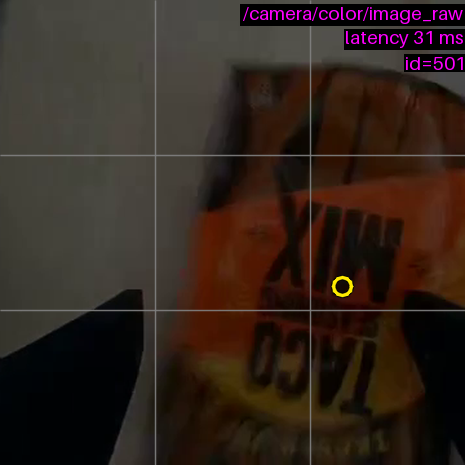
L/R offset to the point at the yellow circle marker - 0.016 m to the right
